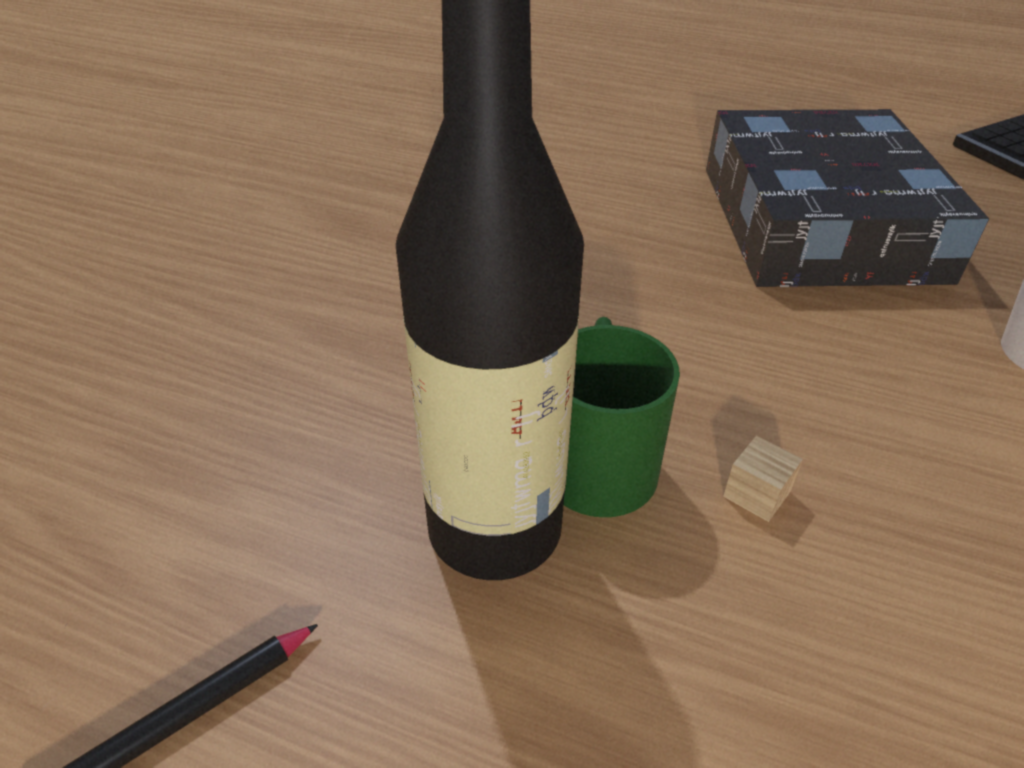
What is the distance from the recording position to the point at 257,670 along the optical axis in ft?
1.196

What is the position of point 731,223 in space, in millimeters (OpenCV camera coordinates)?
(188, -138, 668)

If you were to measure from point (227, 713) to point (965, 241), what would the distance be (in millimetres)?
583

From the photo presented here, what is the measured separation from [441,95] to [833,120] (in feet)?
1.371

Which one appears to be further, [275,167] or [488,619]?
[275,167]

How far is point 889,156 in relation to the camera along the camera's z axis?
64.0 centimetres

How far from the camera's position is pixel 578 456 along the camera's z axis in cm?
41.6

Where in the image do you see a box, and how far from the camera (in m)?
(839,199), 0.589 m

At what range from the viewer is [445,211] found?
0.920 feet

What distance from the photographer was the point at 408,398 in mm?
515

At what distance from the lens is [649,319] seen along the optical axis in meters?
0.578

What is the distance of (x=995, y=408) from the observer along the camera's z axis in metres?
0.510

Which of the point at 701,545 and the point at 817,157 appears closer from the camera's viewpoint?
the point at 701,545

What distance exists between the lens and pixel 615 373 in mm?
458

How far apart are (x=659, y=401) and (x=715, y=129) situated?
41.5cm

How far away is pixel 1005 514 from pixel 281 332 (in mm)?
479

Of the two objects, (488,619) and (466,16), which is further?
(488,619)

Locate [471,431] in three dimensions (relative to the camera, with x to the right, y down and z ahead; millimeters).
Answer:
(-18, 21, 336)
